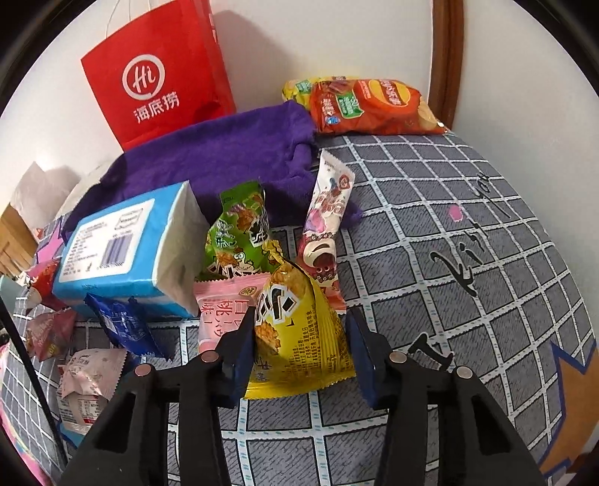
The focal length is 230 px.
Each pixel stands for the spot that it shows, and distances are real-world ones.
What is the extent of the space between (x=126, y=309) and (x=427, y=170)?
0.305 meters

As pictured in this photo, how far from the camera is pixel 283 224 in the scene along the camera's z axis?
0.189 meters

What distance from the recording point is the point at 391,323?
132mm

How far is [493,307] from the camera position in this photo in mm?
123

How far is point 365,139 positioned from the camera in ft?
0.862

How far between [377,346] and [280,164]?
215mm

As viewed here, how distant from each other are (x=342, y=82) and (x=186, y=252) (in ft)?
0.959

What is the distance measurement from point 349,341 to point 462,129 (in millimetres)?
557

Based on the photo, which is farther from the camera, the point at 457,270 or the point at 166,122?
the point at 166,122

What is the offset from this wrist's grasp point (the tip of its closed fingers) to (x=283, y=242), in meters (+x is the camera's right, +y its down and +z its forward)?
(-0.018, -0.046, 0.049)

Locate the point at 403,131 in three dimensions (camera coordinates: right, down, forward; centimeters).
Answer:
(13.8, -17.2, 26.8)

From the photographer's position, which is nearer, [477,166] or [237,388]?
[237,388]

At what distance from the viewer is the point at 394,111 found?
0.249 m

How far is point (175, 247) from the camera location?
0.129 meters

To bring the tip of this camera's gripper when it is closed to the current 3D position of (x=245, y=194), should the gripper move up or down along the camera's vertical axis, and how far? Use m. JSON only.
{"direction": "up", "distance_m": 0.072}

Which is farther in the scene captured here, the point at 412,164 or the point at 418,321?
the point at 412,164

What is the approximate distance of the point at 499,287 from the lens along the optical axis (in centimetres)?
13.1

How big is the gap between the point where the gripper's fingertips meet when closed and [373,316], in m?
0.042

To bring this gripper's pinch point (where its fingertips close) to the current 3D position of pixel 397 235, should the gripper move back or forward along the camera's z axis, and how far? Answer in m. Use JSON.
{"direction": "forward", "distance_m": 0.040}

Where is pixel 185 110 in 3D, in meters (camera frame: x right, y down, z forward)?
(-0.192, -0.233, 0.282)

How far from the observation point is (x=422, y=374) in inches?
2.53

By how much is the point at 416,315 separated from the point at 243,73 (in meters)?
0.486

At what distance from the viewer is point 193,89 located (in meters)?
0.258

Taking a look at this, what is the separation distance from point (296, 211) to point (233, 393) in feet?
0.467

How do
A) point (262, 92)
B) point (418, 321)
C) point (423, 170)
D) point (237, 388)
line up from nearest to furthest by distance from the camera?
point (237, 388), point (418, 321), point (423, 170), point (262, 92)

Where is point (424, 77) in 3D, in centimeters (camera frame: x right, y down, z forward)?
(28.3, -41.7, 36.6)

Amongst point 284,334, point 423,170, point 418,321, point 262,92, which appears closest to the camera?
point 284,334
